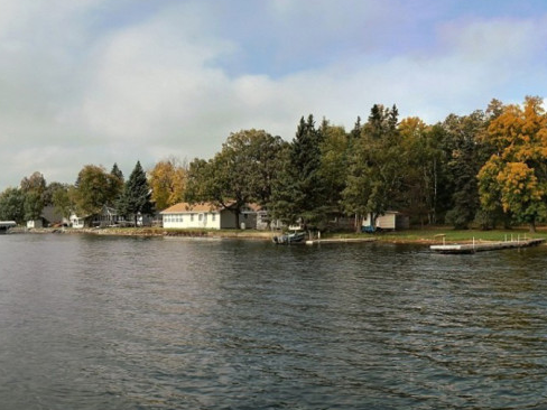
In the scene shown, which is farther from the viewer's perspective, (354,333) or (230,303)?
(230,303)

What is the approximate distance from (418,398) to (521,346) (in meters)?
6.99

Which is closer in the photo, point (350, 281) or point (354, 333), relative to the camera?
point (354, 333)

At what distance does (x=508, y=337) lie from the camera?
20486 mm

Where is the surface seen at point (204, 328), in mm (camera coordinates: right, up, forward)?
(-2685, -4837, 22526)

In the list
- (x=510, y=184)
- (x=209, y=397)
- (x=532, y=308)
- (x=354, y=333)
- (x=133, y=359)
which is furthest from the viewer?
(x=510, y=184)

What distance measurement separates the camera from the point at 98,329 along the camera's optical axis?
22464 mm

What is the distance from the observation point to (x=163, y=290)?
33837mm

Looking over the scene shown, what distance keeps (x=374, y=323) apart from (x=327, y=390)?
30.1 feet

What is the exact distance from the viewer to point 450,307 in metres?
26.9

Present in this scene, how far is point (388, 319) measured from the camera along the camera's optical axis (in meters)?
24.0

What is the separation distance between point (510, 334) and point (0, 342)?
18248mm

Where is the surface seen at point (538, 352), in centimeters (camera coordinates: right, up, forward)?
(845, -471, 1838)

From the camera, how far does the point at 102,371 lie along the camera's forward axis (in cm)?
1652

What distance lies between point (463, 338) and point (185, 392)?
35.0ft

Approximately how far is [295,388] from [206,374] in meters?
2.72

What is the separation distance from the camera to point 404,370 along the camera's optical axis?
644 inches

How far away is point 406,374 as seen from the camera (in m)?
15.9

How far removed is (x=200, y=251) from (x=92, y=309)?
133ft

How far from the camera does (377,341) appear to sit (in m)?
20.2

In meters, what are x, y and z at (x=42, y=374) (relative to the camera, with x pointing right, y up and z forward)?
(-6.49, -4.77, 16.20)

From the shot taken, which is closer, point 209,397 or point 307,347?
point 209,397

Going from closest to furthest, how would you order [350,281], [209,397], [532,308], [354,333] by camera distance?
[209,397]
[354,333]
[532,308]
[350,281]
